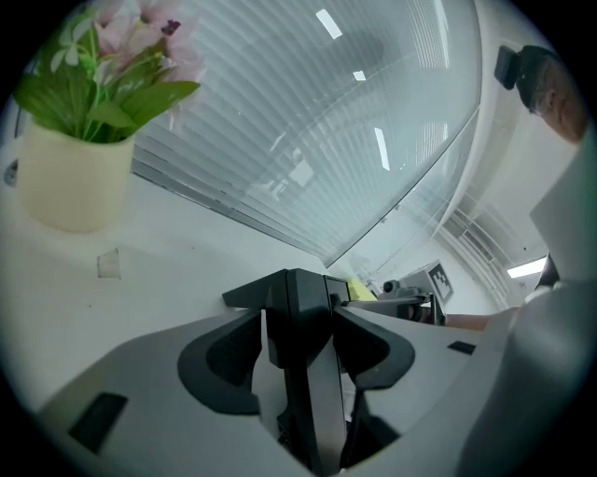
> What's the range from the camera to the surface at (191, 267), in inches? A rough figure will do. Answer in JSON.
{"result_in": 6}
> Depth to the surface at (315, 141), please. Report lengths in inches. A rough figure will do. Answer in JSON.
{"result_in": 11}
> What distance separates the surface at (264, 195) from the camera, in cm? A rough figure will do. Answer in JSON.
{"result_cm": 32}
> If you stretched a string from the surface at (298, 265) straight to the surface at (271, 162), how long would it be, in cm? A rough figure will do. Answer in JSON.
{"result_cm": 27}
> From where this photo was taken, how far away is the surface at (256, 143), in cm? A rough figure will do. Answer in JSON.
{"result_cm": 23}
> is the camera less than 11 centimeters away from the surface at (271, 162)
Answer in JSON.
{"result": false}
